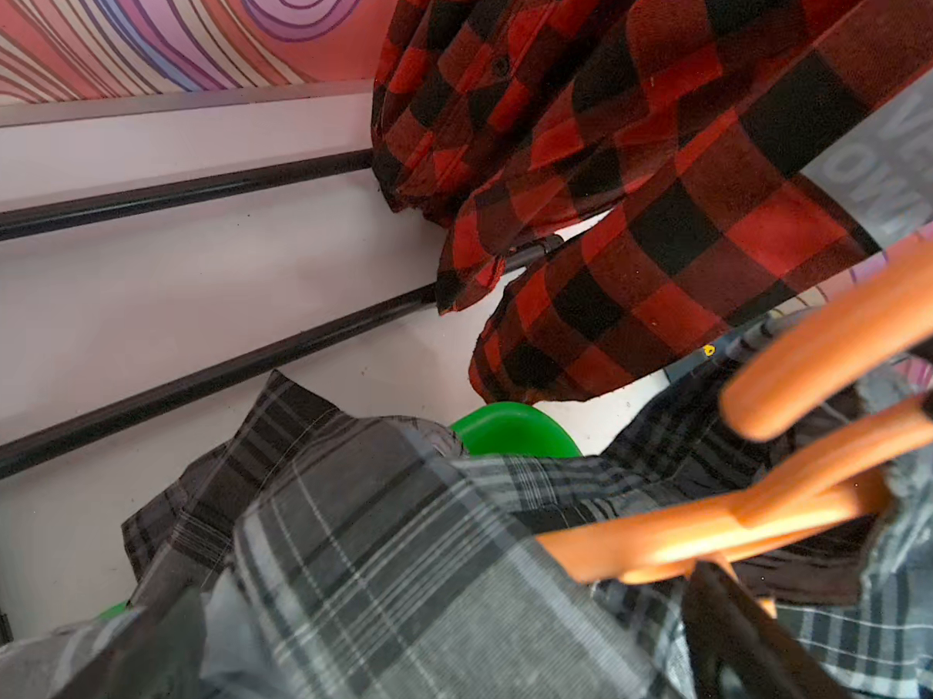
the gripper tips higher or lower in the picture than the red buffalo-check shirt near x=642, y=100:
lower
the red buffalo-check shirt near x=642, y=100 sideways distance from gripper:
right 125 mm
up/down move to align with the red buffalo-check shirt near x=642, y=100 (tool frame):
up 58 mm
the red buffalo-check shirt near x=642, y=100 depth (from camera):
294 mm
